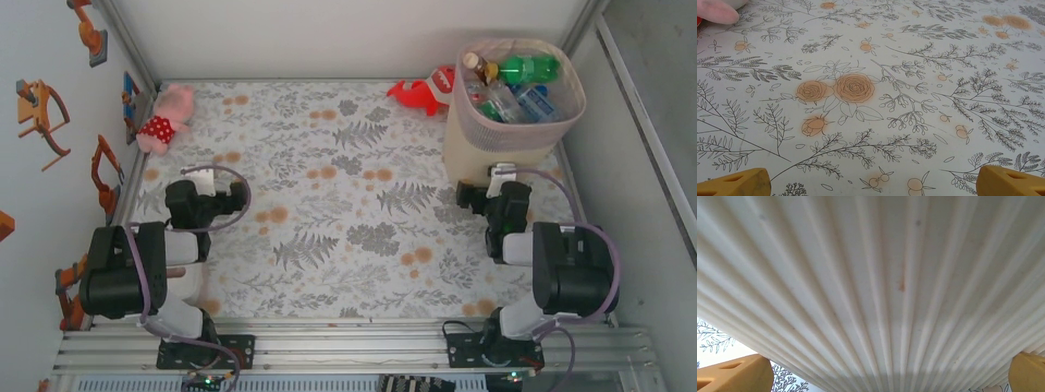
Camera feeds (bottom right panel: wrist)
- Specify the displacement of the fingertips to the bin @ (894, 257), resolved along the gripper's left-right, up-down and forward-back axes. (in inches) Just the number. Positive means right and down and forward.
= 0.0, -2.1, -0.8
